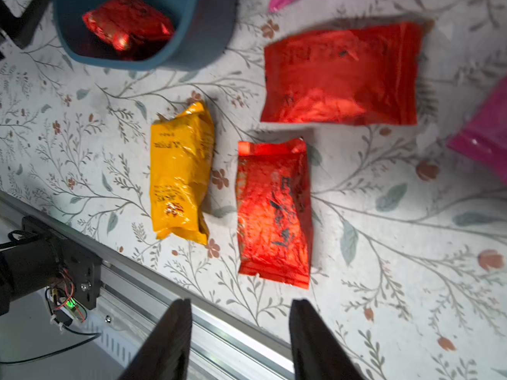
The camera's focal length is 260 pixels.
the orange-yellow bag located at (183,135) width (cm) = 5
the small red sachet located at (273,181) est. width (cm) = 5
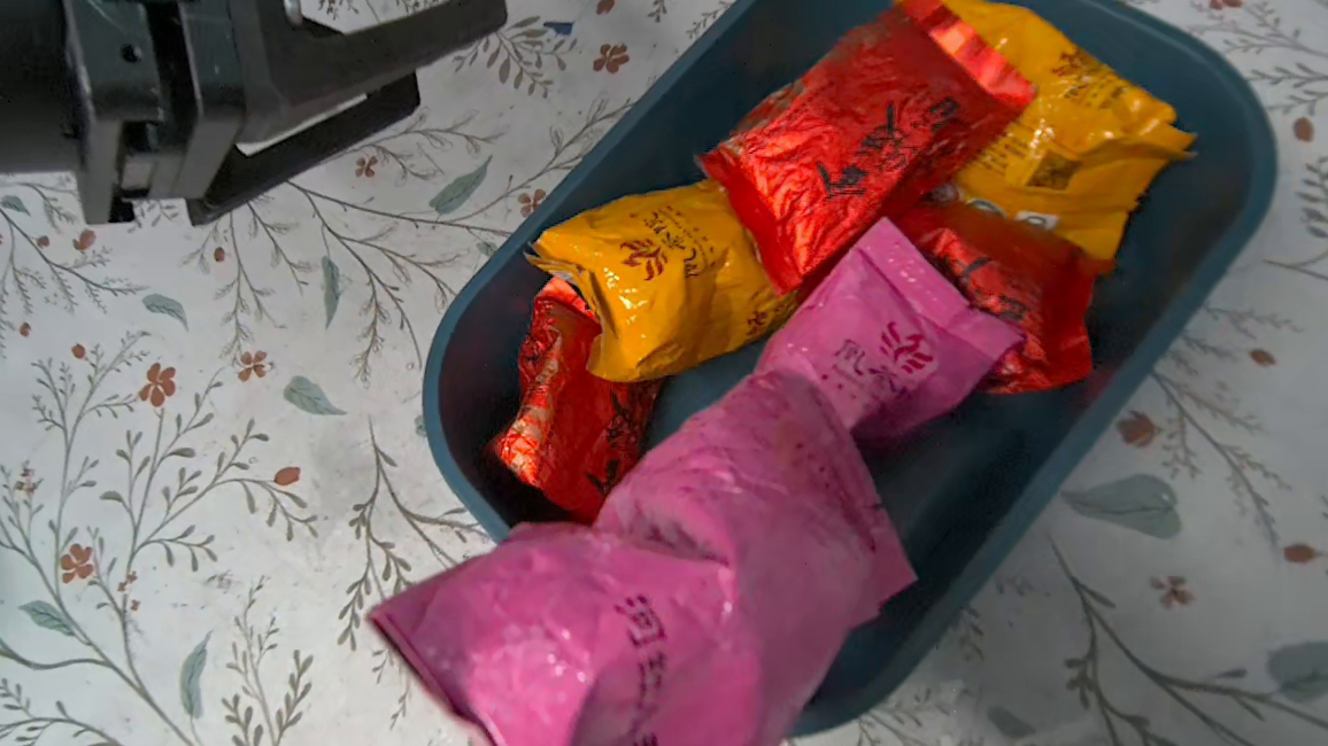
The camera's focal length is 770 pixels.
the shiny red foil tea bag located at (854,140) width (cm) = 5
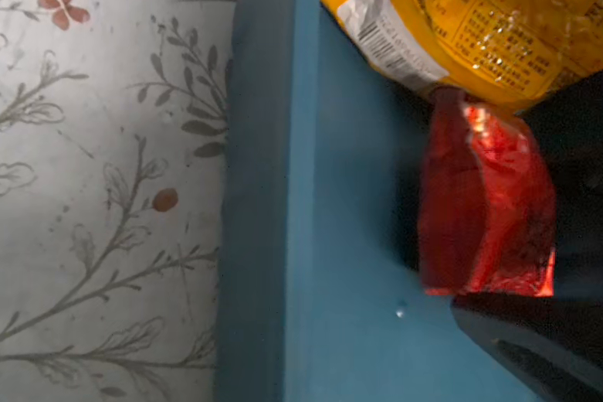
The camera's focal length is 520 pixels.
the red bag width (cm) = 4
